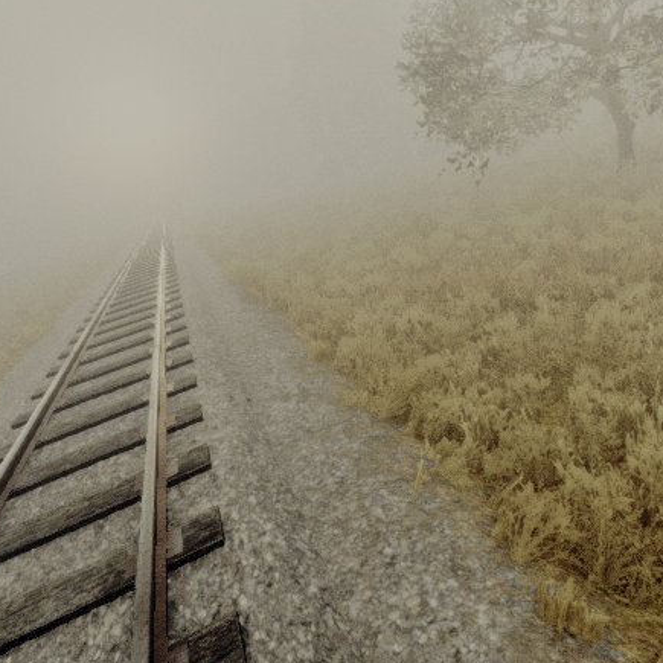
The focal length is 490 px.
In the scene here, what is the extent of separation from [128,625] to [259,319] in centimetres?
664

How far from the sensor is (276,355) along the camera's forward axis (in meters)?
7.40

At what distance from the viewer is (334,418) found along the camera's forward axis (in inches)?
207

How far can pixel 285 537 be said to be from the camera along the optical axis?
144 inches

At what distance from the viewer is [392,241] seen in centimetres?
1298

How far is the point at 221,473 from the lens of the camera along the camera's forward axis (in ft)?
15.0

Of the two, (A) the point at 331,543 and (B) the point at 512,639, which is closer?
(B) the point at 512,639

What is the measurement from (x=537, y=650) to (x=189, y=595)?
2.09m

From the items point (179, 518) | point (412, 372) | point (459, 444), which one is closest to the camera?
point (179, 518)

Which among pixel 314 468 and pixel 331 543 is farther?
pixel 314 468

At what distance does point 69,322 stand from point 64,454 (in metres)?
10.1

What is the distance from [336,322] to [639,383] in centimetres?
474

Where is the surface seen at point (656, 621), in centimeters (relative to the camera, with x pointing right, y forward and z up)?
(193, 298, -170)

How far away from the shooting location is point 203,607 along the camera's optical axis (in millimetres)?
3230

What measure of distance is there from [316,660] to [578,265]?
22.4 ft

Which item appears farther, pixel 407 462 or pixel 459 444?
pixel 459 444

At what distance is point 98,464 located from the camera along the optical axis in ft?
17.7

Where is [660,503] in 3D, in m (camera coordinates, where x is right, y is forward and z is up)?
(2.31, 3.43, -1.19)

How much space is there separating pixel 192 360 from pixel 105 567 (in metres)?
4.20

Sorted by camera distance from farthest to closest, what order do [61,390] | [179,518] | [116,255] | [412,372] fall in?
[116,255] > [61,390] > [412,372] > [179,518]

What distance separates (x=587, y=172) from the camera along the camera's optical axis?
49.1 ft

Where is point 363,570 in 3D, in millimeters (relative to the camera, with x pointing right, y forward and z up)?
(216, 3302, -1523)

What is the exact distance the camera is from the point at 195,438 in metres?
5.33
